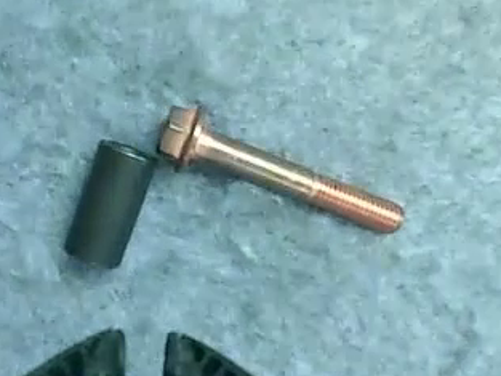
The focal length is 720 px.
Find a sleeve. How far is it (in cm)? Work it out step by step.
Pixel: (109, 202)
Edges: (86, 265), (130, 147)
Apparent span = sqrt((130 - 86)^2 + (265 - 147)^2) = 126 px
True span: about 3.7 cm
Distance = focal length * true span / apparent span = 720 * 3.7 / 126 = 21.1 cm
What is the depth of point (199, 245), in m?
0.222
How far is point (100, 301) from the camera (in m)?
0.224
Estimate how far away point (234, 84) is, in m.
0.216
